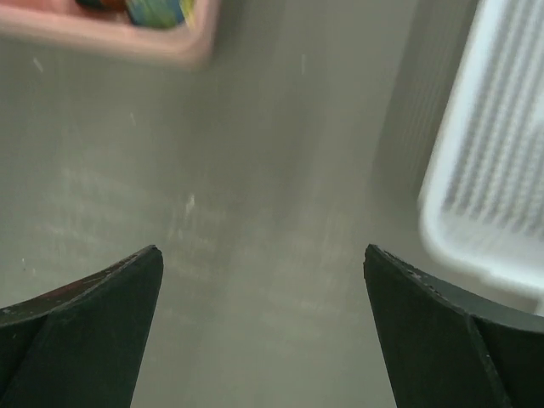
How far does the hand need to go straight ahead to be even with the pink box at <57, 21>?
=> 22.4 cm
left or right for the pink box at <57, 21>
=> left
